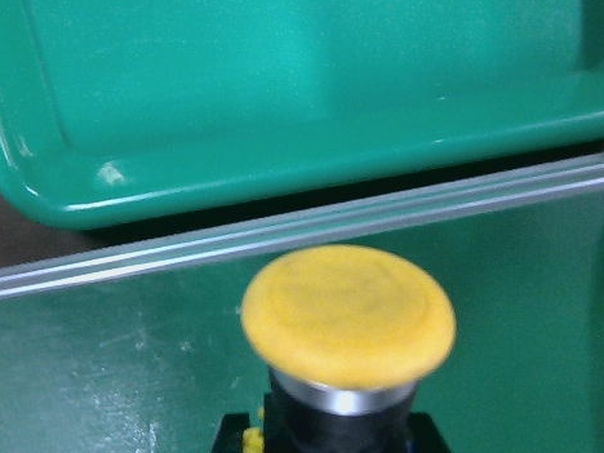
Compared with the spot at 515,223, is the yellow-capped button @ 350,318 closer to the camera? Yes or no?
yes
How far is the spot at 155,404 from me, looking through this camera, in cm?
~18.8 cm
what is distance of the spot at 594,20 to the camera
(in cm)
~22.1 cm
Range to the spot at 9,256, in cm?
~24.4 cm
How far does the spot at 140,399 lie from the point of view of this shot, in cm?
~18.7 cm
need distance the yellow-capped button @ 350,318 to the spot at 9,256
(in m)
~0.179 m
